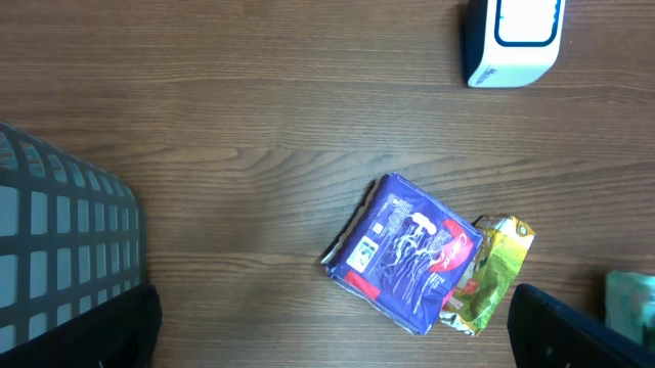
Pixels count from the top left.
Prompt: Need depth of the surface at 155,55 from the camera. (Unit: centimeters) Roughly is fine. Just the number.
Response: 41

Prompt: Which is the closer of the two, the surface at 419,269 or the surface at 570,69?
Response: surface at 419,269

Prompt: What distance separates the surface at 187,112 from the camera in centimeters? Roughly is fine. Just the number.
Response: 40

Prompt: Give me the depth of the surface at 353,97. (Unit: centimeters) Roughly is fine. Just the number.
Response: 42

Prompt: Distance of the surface at 224,119 from the lens in centimeters? Roughly is fine. Just the number.
Response: 40

